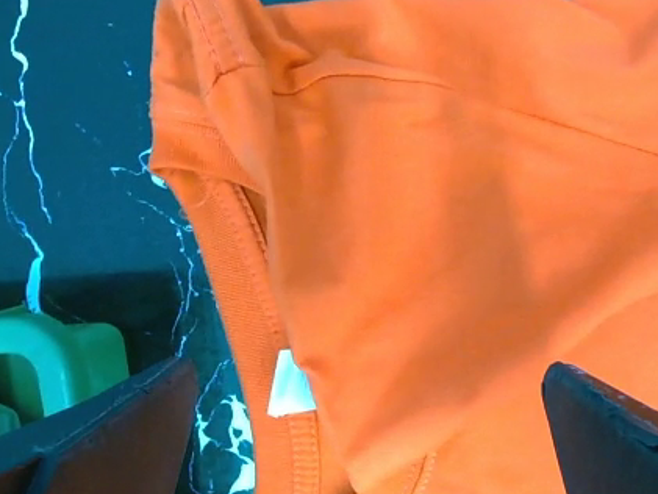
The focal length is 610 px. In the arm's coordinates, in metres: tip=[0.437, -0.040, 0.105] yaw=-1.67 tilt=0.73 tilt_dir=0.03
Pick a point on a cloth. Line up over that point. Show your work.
Cloth: pixel (446, 194)
Going straight down, the gripper lands at: (395, 324)
Gap right in the image ≈ 0.016 m
Gap up in the image ≈ 0.047 m
Image right, in the arm's axes = (cos(yaw), sin(yaw)) = (cos(-1.67), sin(-1.67)) = (-0.099, -0.995)
Image up, in the arm's axes = (-sin(yaw), cos(yaw)) = (0.995, -0.099)
Move = gap right × image right + gap up × image up = 0.016 × (-0.099, -0.995) + 0.047 × (0.995, -0.099) = (0.045, -0.021) m
Goal = tip + move = (0.437, -0.040) + (0.045, -0.021) = (0.482, -0.061) m
Distance to move = √(0.045² + (-0.021)²) = 0.050 m
Already lined up (within 0.02 m)? 0.050 ≥ 0.02, so no
